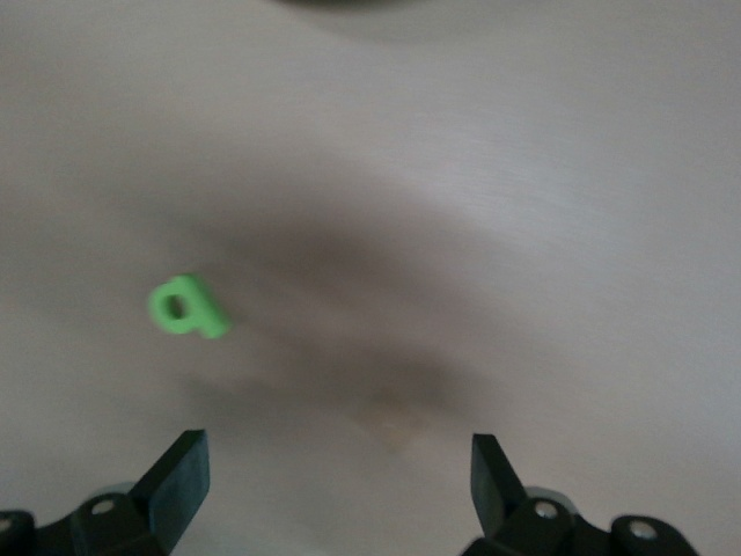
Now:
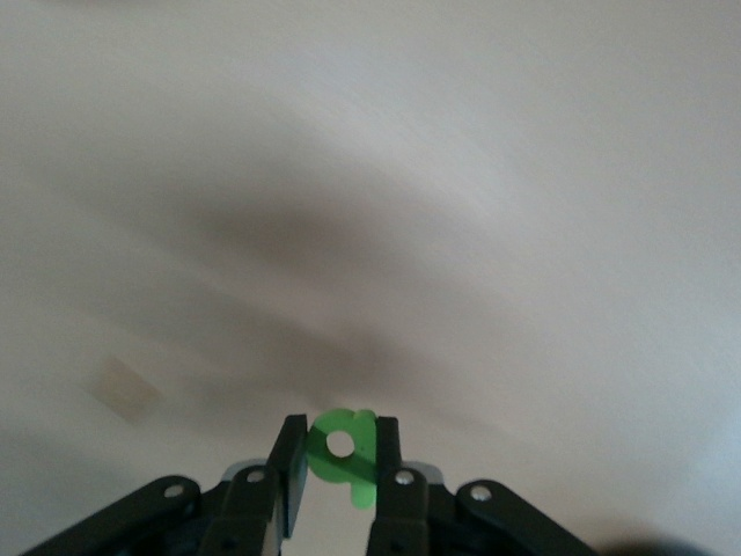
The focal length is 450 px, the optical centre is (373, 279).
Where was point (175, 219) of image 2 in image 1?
[462, 251]
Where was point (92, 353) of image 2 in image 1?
[363, 385]
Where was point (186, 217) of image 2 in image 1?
[474, 249]
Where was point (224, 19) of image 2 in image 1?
[532, 54]
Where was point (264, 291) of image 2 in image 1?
[545, 324]
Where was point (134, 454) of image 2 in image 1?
[392, 488]
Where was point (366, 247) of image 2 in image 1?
[656, 279]
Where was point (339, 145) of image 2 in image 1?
[638, 175]
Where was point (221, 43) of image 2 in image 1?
[527, 78]
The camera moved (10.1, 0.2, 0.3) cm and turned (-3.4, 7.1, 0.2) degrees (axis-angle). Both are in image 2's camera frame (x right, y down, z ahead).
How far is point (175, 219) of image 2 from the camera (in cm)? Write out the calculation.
Same point in image 1: (462, 251)
Lens distortion: small
Without the rotation = (462, 251) rotated by (3.4, -7.1, -0.2) degrees = (405, 225)
Shift in x = 405 - 175 = 230 px
Pixels from centre = 405 - 373 = 32 px
Depth = (focal length × move right - pixels from centre × move ahead) / shift = (450 × 10.1 - 32 × 0.3) / 230 = (4545 - 9.6) / 230 = 4535.4 / 230 = 19.7 cm
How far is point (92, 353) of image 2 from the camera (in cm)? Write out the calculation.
Same point in image 1: (363, 385)
Lens distortion: small
Without the rotation = (363, 385) rotated by (3.4, -7.1, -0.2) degrees = (308, 358)
Shift in x = 308 - 92 = 216 px
Pixels from centre = 308 - 373 = -65 px
Depth = (focal length × move right - pixels from centre × move ahead) / shift = (450 × 10.1 - (-65) × 0.3) / 216 = (4545 - (-19.5)) / 216 = 4564.5 / 216 = 21.1 cm
